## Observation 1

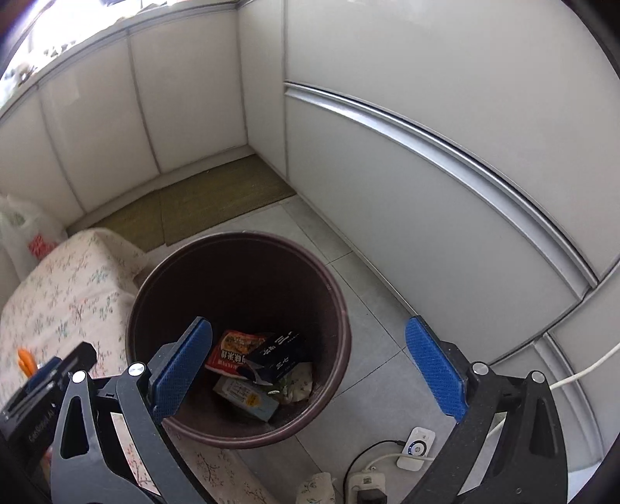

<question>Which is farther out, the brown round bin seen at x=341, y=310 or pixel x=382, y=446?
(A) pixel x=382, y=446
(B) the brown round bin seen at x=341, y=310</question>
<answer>(A) pixel x=382, y=446</answer>
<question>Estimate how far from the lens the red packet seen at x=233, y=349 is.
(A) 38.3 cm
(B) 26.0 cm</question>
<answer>(A) 38.3 cm</answer>
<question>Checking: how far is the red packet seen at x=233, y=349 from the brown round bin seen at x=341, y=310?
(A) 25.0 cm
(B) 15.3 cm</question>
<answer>(A) 25.0 cm</answer>
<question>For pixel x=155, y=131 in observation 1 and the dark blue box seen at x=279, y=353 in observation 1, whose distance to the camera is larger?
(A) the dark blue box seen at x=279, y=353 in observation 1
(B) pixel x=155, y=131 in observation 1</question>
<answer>(B) pixel x=155, y=131 in observation 1</answer>
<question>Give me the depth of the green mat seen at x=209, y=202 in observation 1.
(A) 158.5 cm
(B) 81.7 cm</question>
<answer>(B) 81.7 cm</answer>
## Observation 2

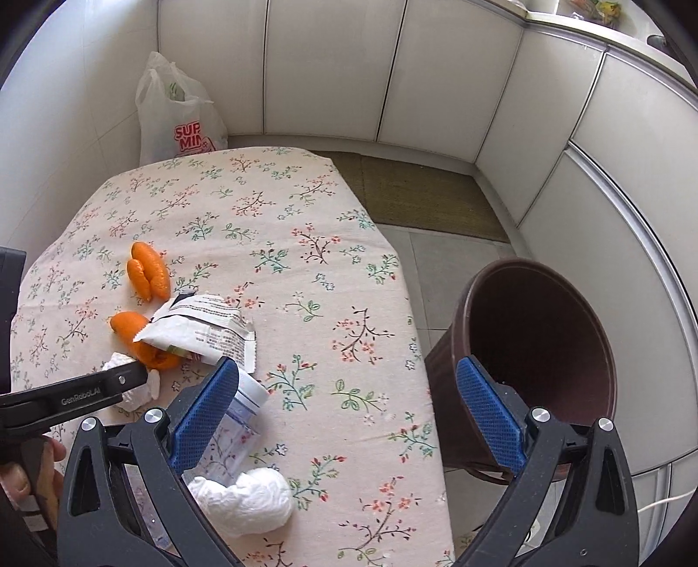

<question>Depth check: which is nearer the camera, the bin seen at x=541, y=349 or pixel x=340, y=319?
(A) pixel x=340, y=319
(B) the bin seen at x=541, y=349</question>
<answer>(A) pixel x=340, y=319</answer>
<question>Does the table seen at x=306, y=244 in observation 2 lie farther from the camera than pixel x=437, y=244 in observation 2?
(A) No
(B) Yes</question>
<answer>(A) No</answer>
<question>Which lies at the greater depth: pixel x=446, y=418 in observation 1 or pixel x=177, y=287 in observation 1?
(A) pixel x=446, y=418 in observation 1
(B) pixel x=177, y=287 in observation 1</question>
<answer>(A) pixel x=446, y=418 in observation 1</answer>
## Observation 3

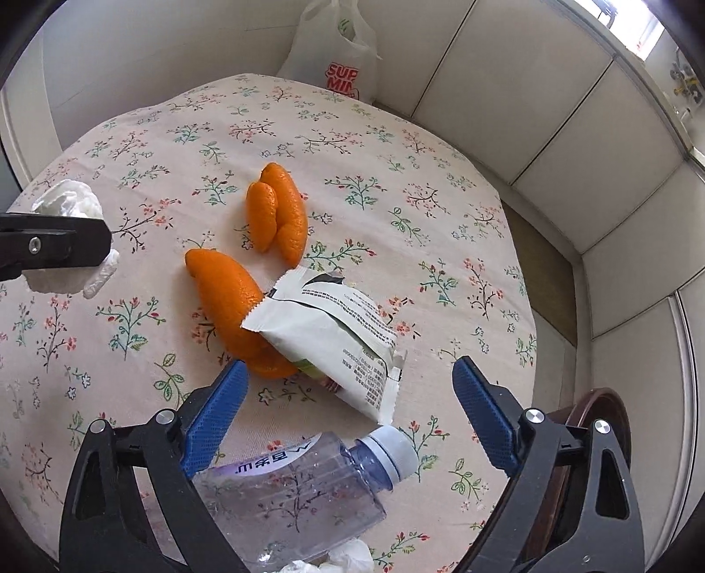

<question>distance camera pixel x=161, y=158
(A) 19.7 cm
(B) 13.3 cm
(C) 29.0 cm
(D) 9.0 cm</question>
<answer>(A) 19.7 cm</answer>
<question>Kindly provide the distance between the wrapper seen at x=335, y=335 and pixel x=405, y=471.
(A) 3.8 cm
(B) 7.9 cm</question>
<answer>(B) 7.9 cm</answer>
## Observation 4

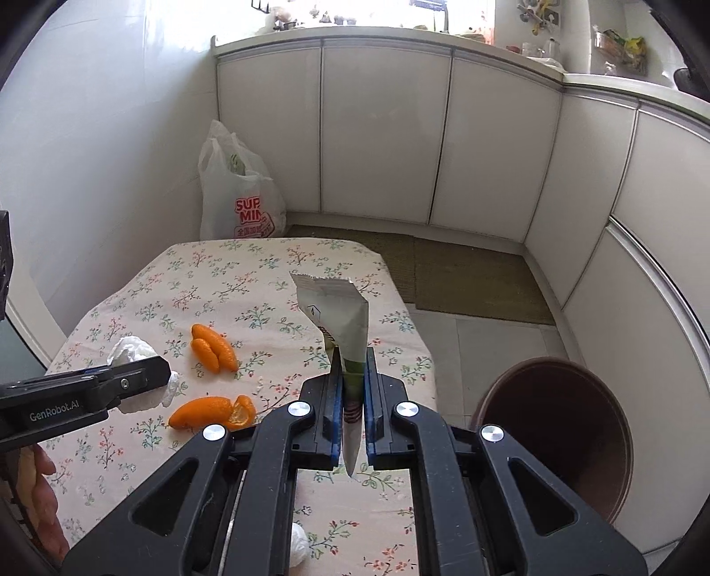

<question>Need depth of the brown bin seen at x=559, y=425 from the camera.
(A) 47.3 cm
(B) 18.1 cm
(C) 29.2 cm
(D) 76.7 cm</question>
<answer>(C) 29.2 cm</answer>
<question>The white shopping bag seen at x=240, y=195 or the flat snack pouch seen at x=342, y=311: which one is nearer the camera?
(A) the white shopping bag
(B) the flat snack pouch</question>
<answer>(B) the flat snack pouch</answer>
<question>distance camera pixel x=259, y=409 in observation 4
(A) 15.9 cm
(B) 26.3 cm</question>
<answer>(B) 26.3 cm</answer>
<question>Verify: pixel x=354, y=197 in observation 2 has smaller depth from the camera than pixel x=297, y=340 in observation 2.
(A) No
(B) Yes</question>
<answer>(A) No</answer>
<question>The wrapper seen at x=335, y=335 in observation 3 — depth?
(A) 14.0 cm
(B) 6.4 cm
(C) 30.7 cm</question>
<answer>(A) 14.0 cm</answer>
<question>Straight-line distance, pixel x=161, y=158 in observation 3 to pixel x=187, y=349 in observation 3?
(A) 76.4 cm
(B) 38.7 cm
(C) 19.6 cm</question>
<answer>(C) 19.6 cm</answer>
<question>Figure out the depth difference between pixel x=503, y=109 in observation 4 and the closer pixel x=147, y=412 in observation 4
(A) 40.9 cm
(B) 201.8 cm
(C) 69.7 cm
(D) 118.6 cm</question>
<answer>(A) 40.9 cm</answer>
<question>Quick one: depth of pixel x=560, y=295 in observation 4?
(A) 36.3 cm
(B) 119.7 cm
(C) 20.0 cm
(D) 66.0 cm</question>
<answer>(D) 66.0 cm</answer>
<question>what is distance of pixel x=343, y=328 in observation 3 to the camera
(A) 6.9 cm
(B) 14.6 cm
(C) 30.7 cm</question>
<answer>(B) 14.6 cm</answer>
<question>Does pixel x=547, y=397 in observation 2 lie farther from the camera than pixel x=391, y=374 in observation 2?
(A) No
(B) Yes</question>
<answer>(B) Yes</answer>
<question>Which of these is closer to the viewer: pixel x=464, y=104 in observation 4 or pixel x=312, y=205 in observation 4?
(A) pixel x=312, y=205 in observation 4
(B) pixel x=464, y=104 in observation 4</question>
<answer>(B) pixel x=464, y=104 in observation 4</answer>
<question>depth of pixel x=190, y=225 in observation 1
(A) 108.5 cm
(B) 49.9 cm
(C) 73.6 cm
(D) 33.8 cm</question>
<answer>(C) 73.6 cm</answer>
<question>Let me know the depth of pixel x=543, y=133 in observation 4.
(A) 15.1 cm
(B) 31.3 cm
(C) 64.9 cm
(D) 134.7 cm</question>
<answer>(C) 64.9 cm</answer>
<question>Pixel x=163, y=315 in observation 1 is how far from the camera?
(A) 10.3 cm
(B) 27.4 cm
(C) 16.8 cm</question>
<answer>(B) 27.4 cm</answer>
